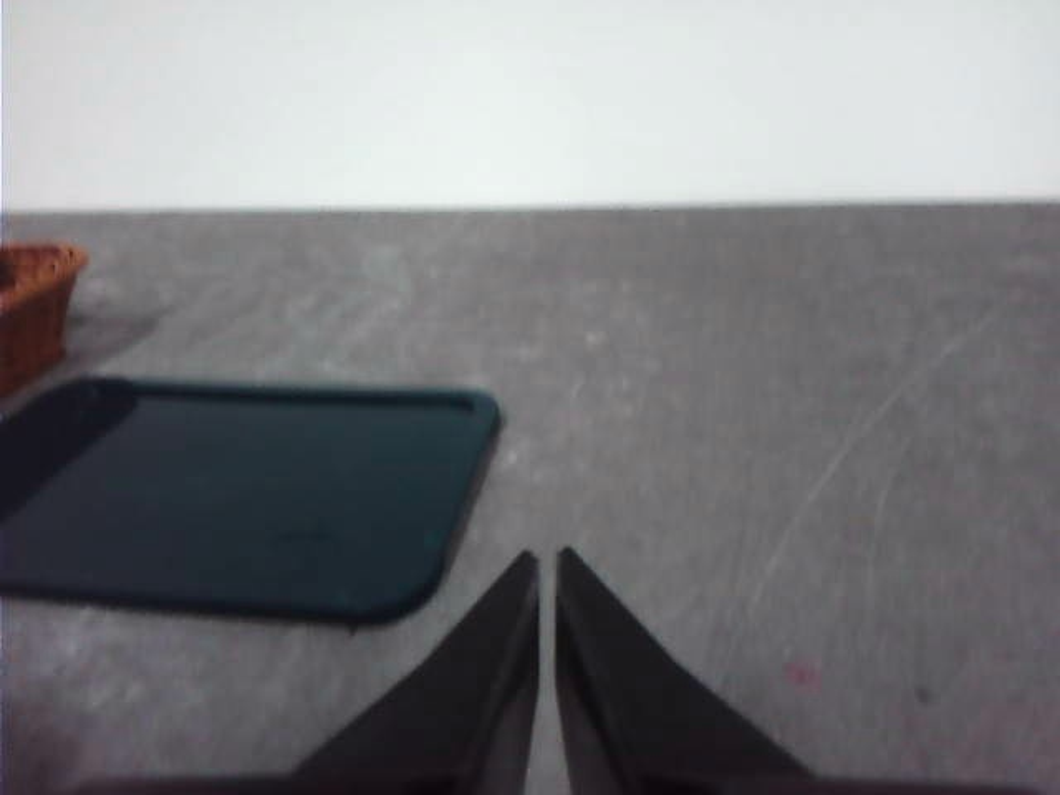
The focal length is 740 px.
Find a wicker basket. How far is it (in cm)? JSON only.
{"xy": [38, 272], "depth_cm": 44.9}
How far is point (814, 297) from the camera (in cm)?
50.9
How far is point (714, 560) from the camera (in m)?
0.30
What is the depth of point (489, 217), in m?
0.70
